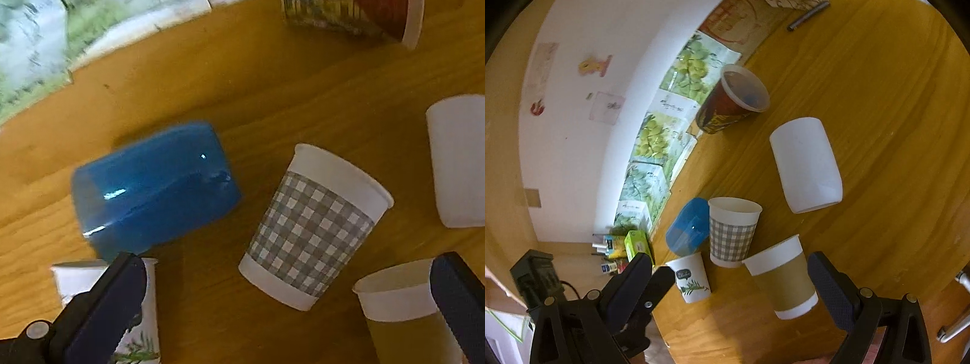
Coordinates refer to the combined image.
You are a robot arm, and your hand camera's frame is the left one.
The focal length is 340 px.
Guess how far the grey checked cup at (312,224) is from the lens. I need it in centimeters.
Answer: Around 18.1 centimetres.
If I'm looking through this camera, how far away is the blue cup at (156,189) in centimeters?
Answer: 19.4 centimetres, roughly.
How wide do my fingers need to spread to hold the grey checked cup at (312,224) in centimeters?
Answer: Around 5.7 centimetres across.
the plain white cup at (471,161) vs the leaf-print cup at (131,343), which is further away
Answer: The farther one is the plain white cup.
How long is the grey checked cup at (312,224) in actual size in centimeters?
Answer: That's around 8.5 centimetres.
Measure how far the blue cup at (156,189) and the plain white cup at (471,161) are from each other. I need it in centimeters.
Answer: Somewhere around 20.4 centimetres.
